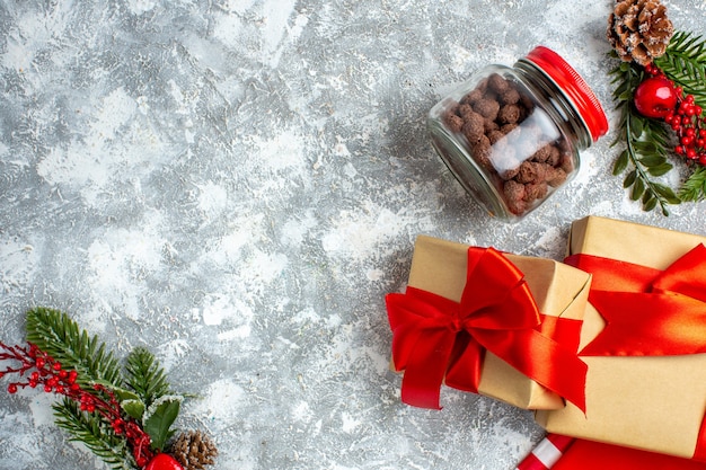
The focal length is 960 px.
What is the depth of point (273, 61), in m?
0.768
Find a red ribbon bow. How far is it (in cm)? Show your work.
Position in the image: (474, 333)
Opposite edges: (390, 326), (584, 364)
Size in pixels = sqrt((584 - 390)^2 + (364 - 326)^2) = 198 px
True size: about 14.2 cm
Depth = focal length * true size / size in pixels = 960 * 14.2 / 198 = 68.8 cm
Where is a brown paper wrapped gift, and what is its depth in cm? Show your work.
Position in the image: (491, 369)
Opposite edges: (387, 301), (576, 342)
Size in pixels = sqrt((576 - 387)^2 + (342 - 301)^2) = 193 px
True size: about 14.0 cm
Depth = focal length * true size / size in pixels = 960 * 14.0 / 193 = 69.6 cm
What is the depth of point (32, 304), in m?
0.766
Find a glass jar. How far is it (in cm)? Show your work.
Position in the image: (518, 132)
Opposite edges: (455, 175), (585, 85)
Size in pixels = sqrt((585 - 455)^2 + (175 - 85)^2) = 158 px
True size: about 11.5 cm
Depth = focal length * true size / size in pixels = 960 * 11.5 / 158 = 69.9 cm
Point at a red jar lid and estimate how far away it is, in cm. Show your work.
Position in the image: (572, 88)
Opposite edges: (537, 46), (607, 131)
Size in pixels = sqrt((607 - 537)^2 + (131 - 46)^2) = 110 px
True size: about 7.9 cm
Depth = focal length * true size / size in pixels = 960 * 7.9 / 110 = 68.9 cm
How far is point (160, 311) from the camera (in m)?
0.769
